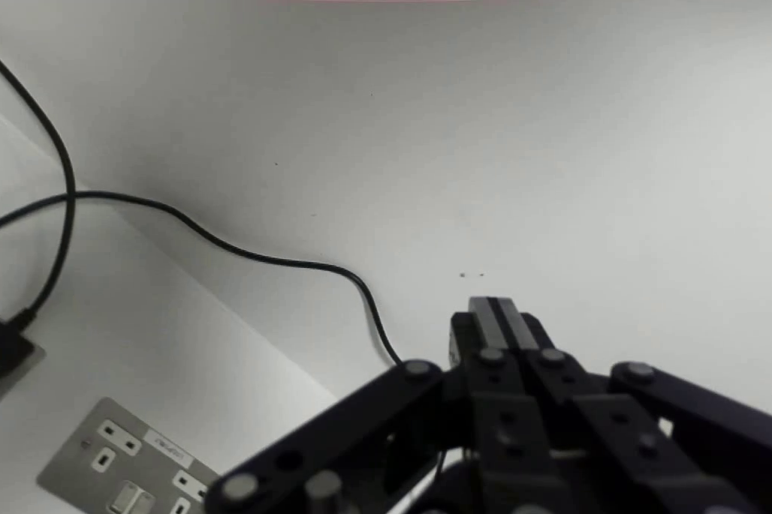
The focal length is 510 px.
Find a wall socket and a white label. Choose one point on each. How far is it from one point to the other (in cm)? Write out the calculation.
Wall socket: at (119, 471), depth ≈ 44.3 cm
White label: at (167, 447), depth ≈ 48.1 cm
Offset in the image plane ≈ 2.5 cm
Depth offset = 48.1 - 44.3 = 3.8 cm
Total distance = sqrt(offset in the image plane^2 + depth offset^2) = sqrt(2.5^2 + 3.8^2) = 4.5 cm
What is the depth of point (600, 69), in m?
0.374
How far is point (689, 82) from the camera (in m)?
0.367
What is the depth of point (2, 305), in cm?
43.6
